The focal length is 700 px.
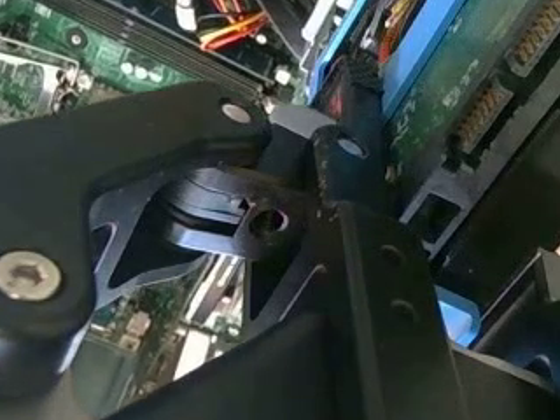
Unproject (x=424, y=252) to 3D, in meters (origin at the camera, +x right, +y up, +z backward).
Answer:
(0.020, -0.006, -0.093)

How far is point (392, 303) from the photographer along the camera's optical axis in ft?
0.265

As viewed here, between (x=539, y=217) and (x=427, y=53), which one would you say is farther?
(x=427, y=53)

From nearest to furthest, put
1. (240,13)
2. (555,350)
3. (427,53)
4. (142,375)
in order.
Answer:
(555,350) → (427,53) → (240,13) → (142,375)

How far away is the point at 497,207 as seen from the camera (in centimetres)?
11.6

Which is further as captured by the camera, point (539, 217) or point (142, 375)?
point (142, 375)

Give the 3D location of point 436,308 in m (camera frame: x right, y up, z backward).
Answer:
(0.019, -0.012, -0.083)

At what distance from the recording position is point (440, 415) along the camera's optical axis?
0.069m

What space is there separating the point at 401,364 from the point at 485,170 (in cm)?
5.3

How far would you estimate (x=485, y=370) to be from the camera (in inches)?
3.42

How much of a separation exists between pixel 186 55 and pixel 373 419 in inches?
12.98

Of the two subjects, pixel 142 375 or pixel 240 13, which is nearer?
pixel 240 13

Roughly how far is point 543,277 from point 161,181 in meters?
0.061

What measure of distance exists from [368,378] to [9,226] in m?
0.039

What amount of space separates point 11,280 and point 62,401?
0.51 inches

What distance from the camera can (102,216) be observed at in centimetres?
8.8

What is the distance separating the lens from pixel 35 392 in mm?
70

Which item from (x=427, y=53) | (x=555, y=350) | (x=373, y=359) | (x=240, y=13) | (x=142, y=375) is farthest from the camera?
(x=142, y=375)

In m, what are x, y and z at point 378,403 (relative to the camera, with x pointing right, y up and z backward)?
(0.010, -0.019, -0.067)

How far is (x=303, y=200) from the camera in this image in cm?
10.8

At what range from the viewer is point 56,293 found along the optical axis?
7.0 cm

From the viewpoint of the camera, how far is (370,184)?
11.8 centimetres

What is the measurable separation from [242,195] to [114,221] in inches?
0.81
